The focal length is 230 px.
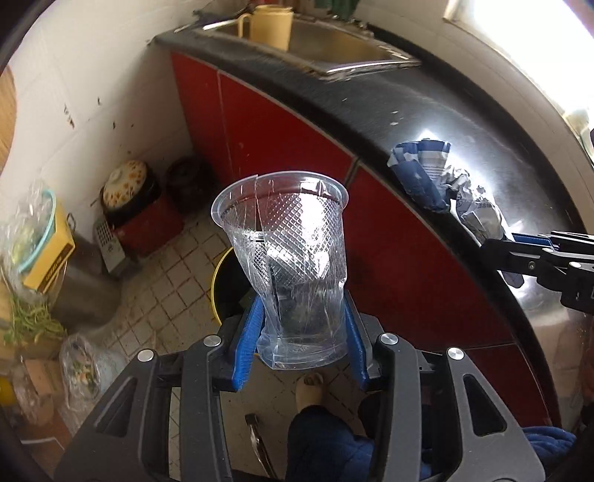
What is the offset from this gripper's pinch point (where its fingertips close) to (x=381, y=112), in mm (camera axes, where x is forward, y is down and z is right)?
(109, -195, 106)

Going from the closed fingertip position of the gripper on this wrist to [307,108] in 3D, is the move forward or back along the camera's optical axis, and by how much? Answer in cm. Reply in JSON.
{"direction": "forward", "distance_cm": 11.5}

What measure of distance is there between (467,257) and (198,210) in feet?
3.40

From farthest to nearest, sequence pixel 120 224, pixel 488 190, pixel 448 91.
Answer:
pixel 120 224
pixel 448 91
pixel 488 190

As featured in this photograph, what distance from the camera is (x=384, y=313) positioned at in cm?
52.0

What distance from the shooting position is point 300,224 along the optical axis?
83 millimetres

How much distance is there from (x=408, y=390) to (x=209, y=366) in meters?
0.06

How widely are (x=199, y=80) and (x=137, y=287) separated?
0.86 meters

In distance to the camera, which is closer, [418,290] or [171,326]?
[418,290]

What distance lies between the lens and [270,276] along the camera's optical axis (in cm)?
8.3

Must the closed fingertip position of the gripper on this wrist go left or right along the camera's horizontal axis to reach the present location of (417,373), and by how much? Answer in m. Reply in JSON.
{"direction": "right", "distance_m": 0.037}

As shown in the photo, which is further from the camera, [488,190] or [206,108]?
[206,108]

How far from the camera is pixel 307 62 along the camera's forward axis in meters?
0.27

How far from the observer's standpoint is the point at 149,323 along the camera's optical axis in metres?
0.76

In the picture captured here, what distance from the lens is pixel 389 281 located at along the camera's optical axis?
415 millimetres

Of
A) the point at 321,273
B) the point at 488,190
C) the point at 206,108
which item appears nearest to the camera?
the point at 321,273

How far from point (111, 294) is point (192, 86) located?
865mm

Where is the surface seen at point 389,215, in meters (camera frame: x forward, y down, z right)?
(0.305, -0.036, 0.132)

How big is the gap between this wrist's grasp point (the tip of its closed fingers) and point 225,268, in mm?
324

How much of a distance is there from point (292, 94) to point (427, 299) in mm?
380

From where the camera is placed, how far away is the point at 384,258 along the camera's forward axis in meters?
0.39

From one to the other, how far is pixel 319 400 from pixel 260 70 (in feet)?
3.08

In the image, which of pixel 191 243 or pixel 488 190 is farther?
pixel 191 243

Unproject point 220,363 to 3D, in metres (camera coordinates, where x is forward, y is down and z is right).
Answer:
(0.067, 0.042, -0.026)

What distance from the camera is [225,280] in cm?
43.8

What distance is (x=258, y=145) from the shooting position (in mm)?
481

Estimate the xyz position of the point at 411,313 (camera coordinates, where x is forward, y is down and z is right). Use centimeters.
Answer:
(41.6, 15.4, 23.9)
